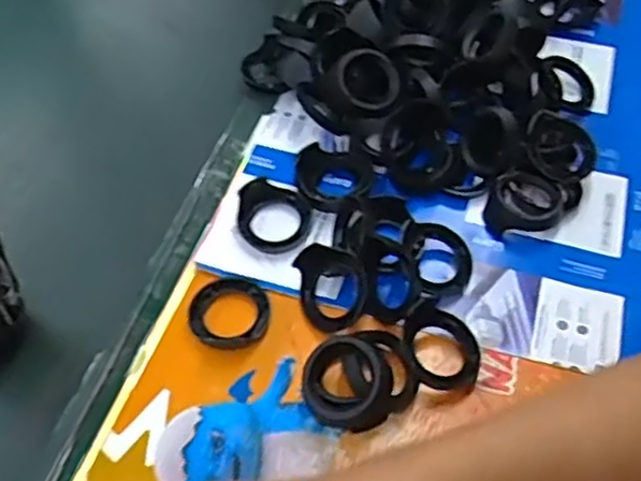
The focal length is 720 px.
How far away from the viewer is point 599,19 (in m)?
0.752

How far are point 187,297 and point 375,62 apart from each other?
0.266 metres

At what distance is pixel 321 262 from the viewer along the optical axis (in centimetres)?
54.3

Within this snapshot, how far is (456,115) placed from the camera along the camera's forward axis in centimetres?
64.4

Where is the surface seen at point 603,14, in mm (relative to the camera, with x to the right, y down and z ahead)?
(301, -240, 751)

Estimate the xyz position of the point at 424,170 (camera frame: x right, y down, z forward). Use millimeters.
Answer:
(89, -60, 607)

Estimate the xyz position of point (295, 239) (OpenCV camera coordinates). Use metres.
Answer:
(-0.020, 0.000, 0.593)

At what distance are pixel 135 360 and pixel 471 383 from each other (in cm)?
24.9

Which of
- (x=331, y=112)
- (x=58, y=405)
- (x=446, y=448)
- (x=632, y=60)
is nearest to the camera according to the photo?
(x=446, y=448)

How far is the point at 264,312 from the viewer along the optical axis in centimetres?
55.4

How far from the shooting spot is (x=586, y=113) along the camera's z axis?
668 mm

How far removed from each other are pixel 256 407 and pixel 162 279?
0.138 meters

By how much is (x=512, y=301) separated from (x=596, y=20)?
37.1 centimetres

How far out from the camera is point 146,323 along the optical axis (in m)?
0.563

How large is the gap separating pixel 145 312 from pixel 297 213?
0.148 metres

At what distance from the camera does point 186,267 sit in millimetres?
581

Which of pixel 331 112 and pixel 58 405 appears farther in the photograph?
pixel 331 112

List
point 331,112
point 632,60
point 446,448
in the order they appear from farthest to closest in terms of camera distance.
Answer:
point 632,60 → point 331,112 → point 446,448

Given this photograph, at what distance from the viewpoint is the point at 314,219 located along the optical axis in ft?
1.969

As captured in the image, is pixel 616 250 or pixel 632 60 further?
pixel 632 60

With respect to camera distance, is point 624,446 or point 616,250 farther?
point 616,250

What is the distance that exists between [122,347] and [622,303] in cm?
38.5

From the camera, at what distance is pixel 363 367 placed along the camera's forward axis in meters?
0.500
